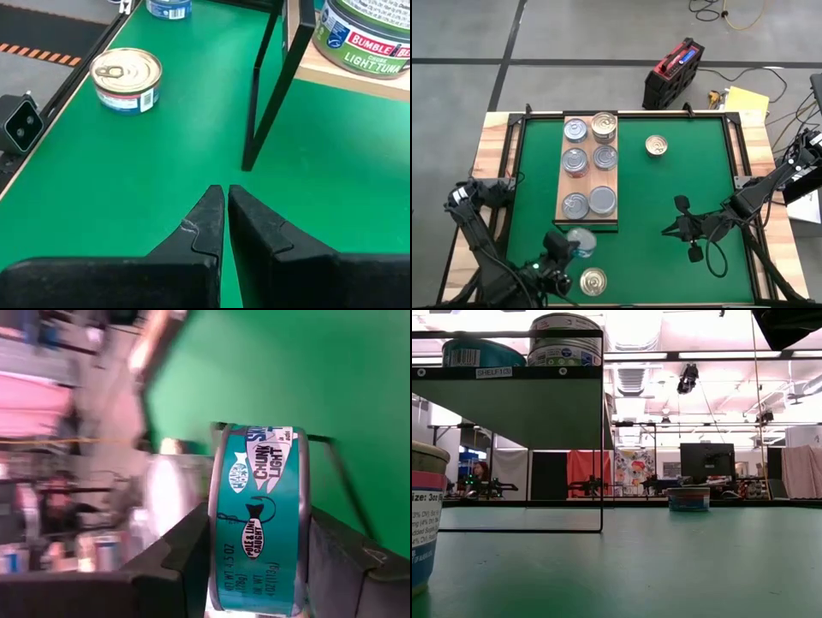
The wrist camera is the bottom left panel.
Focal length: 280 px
Question: What's the camera depth reading for the teal-labelled round tin at (256, 530)?
Answer: Its depth is about 0.09 m.

Question: does the camera sit more than 8.9 m from the spot at (11, 373)
Answer: No

Question: camera to the spot at (64, 396) distance pls
Answer: Depth: 4.68 m.

Question: How far is the spot at (231, 497) away from the spot at (31, 380)?
Answer: The distance is about 5.24 m.

Question: Quick sanity check: the spot at (231, 497) more than 0.21 m out from the camera?
Answer: No

Question: The spot at (383, 477): more than 0.41 m from the lens or not?
Answer: No

